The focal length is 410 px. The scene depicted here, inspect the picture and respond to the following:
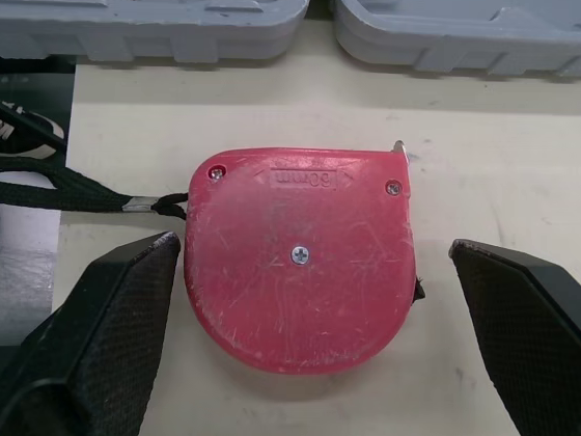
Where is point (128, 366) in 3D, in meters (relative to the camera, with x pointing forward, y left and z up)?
(0.068, 0.028, -0.025)

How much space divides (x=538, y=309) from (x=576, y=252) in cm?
7.6

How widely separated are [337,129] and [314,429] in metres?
0.09

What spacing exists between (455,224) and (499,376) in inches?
2.17

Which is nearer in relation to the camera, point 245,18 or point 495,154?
point 245,18

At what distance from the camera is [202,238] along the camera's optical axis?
0.300 ft

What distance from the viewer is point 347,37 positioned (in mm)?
127

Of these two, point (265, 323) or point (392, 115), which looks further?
point (392, 115)

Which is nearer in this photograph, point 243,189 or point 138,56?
point 243,189

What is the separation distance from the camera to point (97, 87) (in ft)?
0.41

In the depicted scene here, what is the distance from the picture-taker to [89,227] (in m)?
0.11

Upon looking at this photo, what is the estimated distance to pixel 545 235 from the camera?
0.420 ft

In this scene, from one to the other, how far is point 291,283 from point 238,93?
0.230 feet

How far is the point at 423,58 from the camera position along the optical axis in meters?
0.13

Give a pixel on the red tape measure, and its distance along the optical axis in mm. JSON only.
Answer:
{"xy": [303, 259], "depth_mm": 91}

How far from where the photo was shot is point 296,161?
0.10 metres

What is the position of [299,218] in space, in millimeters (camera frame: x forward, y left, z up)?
(94, -2, 0)

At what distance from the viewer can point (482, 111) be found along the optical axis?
0.14 metres
